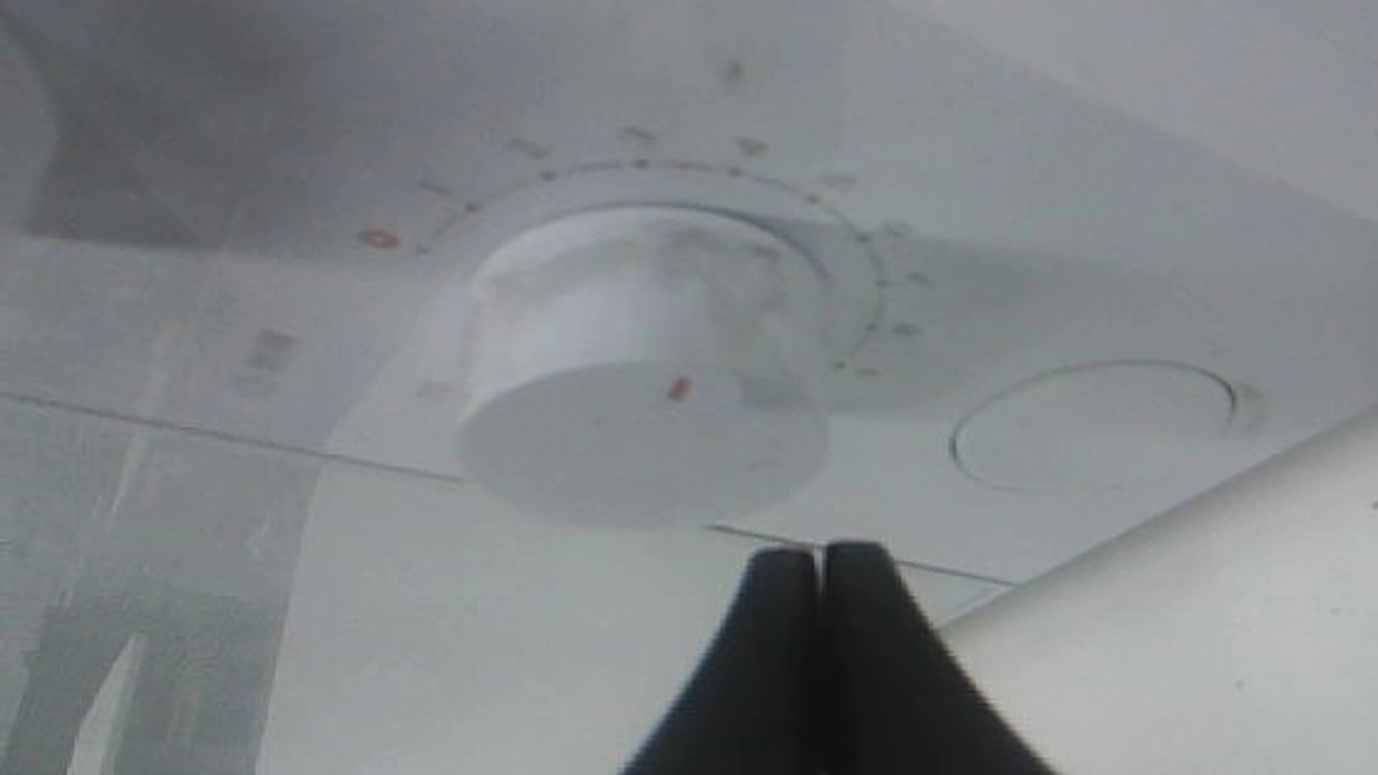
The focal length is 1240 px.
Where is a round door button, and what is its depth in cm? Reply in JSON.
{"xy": [1093, 428], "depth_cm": 15.7}
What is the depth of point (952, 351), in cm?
14.1
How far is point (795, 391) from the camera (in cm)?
11.6
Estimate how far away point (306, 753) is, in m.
0.240
